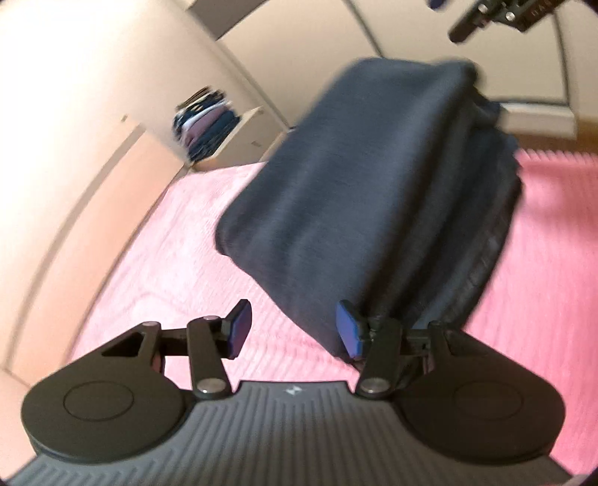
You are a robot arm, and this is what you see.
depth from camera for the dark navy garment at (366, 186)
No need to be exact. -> 9 in
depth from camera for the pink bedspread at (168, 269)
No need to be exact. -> 32 in
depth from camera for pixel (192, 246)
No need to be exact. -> 31 in
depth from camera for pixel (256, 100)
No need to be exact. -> 69 in
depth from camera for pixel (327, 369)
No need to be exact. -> 14 in
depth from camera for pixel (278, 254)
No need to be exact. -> 11 in
